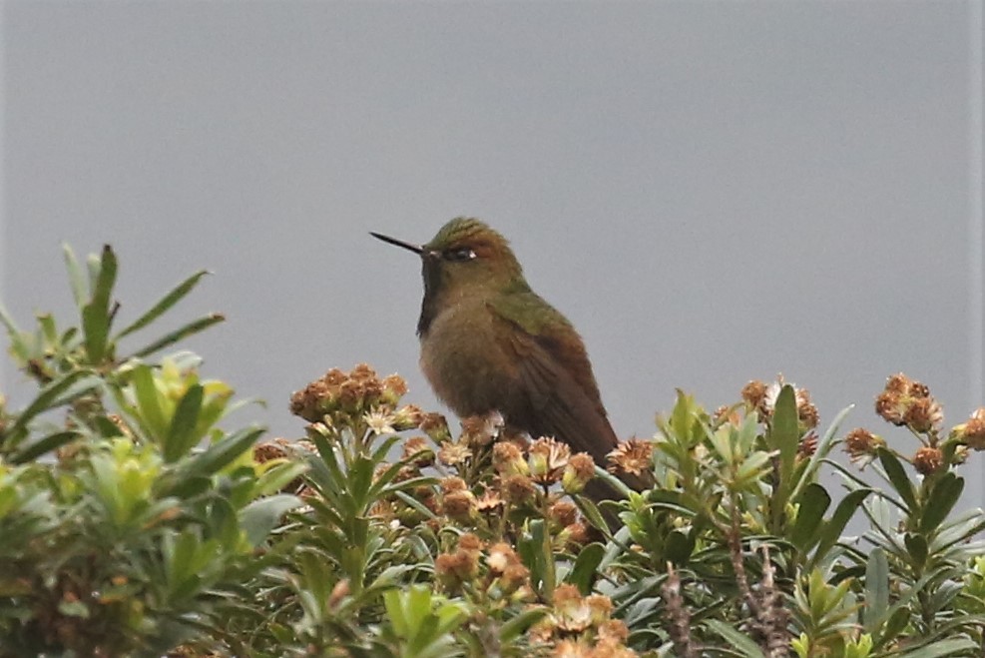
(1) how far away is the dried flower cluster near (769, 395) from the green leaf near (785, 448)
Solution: 1.7 centimeters.
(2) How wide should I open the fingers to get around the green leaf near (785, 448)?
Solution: 0.7 centimeters.
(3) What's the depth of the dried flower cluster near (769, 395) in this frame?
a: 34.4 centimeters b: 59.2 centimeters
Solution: b
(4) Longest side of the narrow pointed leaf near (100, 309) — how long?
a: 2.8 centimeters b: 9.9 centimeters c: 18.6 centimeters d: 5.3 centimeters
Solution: a
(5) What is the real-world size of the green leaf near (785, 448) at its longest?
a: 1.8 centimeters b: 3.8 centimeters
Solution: b
